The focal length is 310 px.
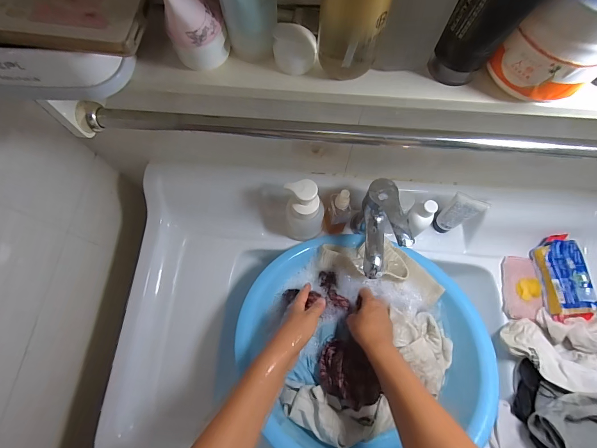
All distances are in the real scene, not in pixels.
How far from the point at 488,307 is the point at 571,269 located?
14.5 cm

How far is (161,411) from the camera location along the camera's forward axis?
50.8cm

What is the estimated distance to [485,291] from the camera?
1.934 feet

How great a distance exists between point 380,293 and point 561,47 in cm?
43.6

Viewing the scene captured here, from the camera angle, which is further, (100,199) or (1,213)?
(100,199)

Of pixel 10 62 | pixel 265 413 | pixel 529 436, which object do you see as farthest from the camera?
pixel 529 436

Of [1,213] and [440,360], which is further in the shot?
[440,360]

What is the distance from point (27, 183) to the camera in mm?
427

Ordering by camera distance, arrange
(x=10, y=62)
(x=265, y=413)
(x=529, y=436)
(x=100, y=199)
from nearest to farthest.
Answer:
1. (x=10, y=62)
2. (x=265, y=413)
3. (x=529, y=436)
4. (x=100, y=199)

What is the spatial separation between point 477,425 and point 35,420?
651 mm

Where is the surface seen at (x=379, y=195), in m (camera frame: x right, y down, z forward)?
(0.118, -0.041, 0.458)

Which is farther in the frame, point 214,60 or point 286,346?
point 286,346

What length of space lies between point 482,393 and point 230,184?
1.750 ft

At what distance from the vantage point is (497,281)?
0.578 metres

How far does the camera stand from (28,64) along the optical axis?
210 mm

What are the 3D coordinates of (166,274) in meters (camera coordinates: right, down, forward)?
(-0.241, 0.091, 0.571)

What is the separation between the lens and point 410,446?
13.23 inches

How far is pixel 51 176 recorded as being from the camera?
46.5 cm

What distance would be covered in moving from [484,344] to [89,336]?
68.7 cm

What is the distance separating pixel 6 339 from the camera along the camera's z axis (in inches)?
16.63

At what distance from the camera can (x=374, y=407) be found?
486mm

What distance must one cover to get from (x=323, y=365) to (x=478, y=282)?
344mm

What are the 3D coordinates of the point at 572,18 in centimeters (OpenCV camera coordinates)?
(15.3, -11.5, 17.5)
